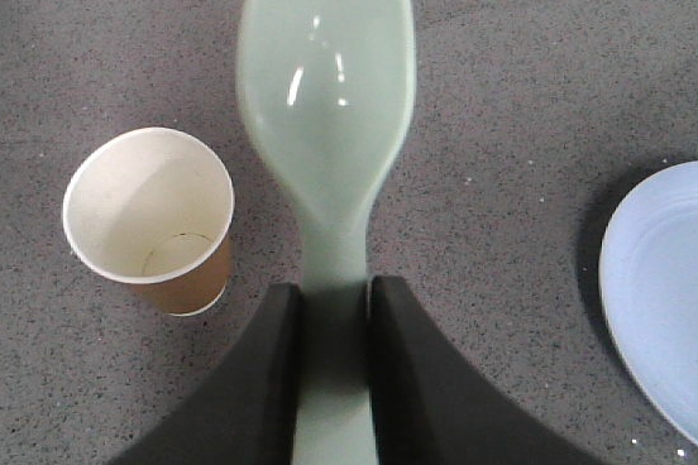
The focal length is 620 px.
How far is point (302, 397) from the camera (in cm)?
10.8
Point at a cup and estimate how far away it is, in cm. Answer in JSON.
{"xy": [152, 217], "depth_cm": 41.9}
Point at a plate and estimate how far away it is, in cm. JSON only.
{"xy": [687, 298], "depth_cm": 44.6}
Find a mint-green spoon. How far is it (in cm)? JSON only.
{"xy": [326, 92], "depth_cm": 12.1}
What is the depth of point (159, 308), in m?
0.403
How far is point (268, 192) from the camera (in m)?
0.479
